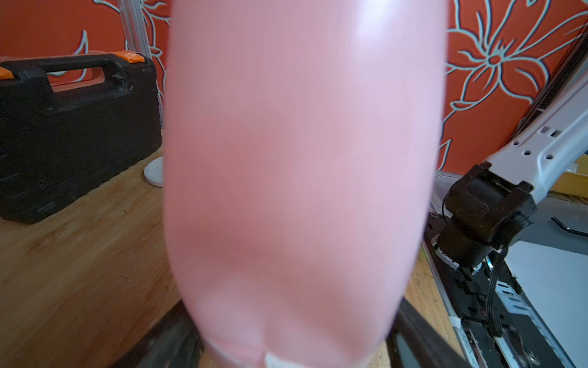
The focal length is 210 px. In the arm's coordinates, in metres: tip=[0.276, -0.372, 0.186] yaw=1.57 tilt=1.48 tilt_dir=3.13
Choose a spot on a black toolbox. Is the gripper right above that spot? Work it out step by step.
Black toolbox: at (76, 134)
Going straight down, the gripper lands: below the image
Offset right in the image ≈ -0.330 m
Offset up in the image ≈ 0.242 m
Image right, in the arm's axes = (cos(yaw), sin(yaw)) = (cos(1.57), sin(1.57)) = (0.001, 1.000)
Image up, in the arm's axes = (-sin(yaw), cos(yaw)) = (-1.000, 0.001)
Move = offset right * image right + offset up * image up = -0.330 * (0.001, 1.000) + 0.242 * (-1.000, 0.001) = (-0.242, -0.330) m
Target = tip + move = (0.276, -0.372) + (-0.242, -0.330) = (0.034, -0.702) m
Length of the move = sqrt((-0.242)^2 + (-0.330)^2) = 0.409 m
Lined up (within 0.02 m)? 0.409 >= 0.02, so no
